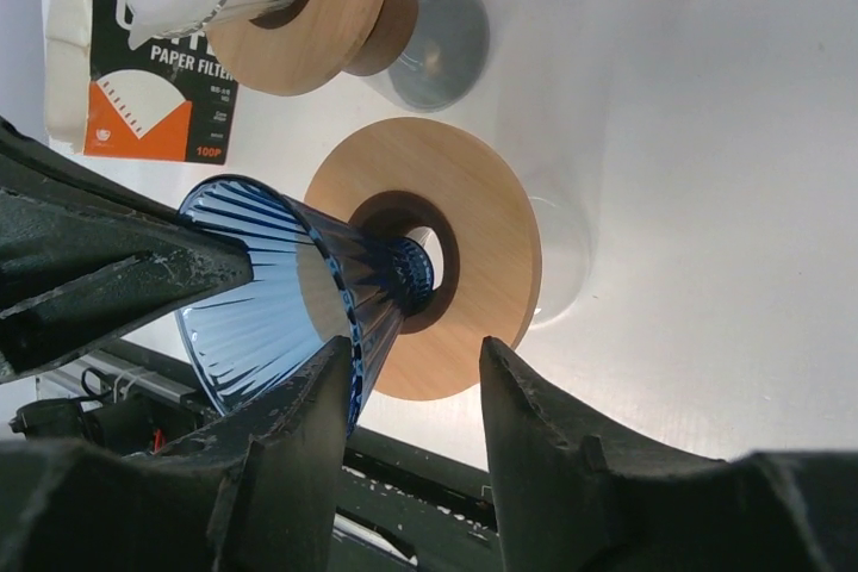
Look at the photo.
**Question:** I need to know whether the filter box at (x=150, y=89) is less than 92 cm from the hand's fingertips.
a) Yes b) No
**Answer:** a

